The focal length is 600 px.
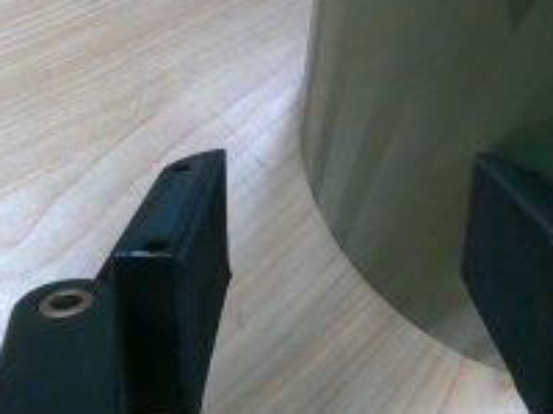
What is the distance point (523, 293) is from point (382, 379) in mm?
93

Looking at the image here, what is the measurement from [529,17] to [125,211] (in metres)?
0.13

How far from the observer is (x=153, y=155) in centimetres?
19.2

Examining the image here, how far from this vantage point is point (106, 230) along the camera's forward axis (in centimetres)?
17.9

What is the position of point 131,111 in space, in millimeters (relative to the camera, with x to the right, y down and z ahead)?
(-48, -32, 198)

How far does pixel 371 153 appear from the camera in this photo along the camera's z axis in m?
0.14

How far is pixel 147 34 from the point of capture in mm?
214

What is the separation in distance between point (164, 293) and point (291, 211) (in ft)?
0.38

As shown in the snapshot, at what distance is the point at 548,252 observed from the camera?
0.249ft

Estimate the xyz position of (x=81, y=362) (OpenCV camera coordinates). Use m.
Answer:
(-0.020, 0.016, 0.064)

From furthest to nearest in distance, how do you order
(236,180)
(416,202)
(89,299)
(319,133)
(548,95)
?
1. (236,180)
2. (319,133)
3. (416,202)
4. (548,95)
5. (89,299)

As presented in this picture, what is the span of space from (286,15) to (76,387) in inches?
7.53

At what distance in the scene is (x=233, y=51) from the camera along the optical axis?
0.707 feet

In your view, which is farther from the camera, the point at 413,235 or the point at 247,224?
the point at 247,224

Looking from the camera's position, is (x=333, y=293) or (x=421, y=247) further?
(x=333, y=293)

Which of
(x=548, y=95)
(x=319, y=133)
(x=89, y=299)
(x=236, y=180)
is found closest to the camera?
(x=89, y=299)

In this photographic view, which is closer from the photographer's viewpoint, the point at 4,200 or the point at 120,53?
the point at 4,200

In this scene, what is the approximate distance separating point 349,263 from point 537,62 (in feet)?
0.32

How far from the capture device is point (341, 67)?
0.464 ft

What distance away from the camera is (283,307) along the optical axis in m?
0.17

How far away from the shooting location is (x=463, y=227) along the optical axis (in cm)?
12.7

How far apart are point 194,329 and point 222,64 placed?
145 millimetres

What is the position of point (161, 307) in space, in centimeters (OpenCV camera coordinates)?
(-1.5, 1.3, 7.8)
